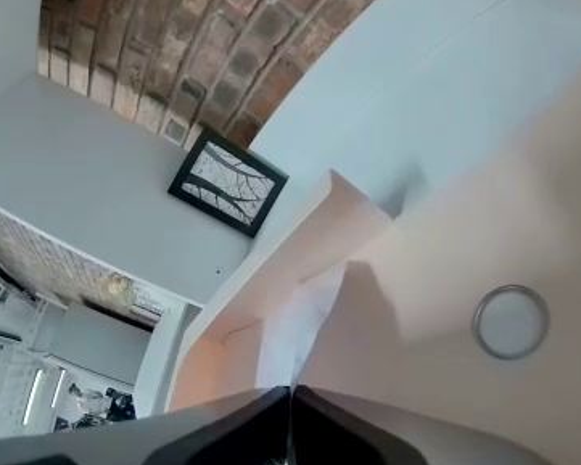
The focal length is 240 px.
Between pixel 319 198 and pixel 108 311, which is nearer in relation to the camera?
pixel 319 198

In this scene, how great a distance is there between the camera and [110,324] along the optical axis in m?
1.761

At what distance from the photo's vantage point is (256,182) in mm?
386

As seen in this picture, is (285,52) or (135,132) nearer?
(285,52)

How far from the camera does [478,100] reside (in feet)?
0.450

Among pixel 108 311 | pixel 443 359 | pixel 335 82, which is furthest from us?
pixel 108 311

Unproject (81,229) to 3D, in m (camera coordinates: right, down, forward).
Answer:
(-0.259, -0.013, 0.251)

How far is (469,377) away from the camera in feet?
0.226

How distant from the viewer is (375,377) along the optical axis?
10.2 centimetres

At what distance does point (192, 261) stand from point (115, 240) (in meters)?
0.106

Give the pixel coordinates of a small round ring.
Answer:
[510,322]

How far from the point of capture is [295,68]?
0.345 m

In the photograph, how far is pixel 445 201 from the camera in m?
0.124

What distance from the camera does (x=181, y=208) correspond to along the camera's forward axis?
352 mm

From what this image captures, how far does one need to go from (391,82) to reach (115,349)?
245.6cm

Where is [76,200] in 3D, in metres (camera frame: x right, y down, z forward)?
(-0.277, -0.052, 0.261)

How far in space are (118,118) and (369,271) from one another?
0.453 metres

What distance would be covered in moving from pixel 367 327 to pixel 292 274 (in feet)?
0.189
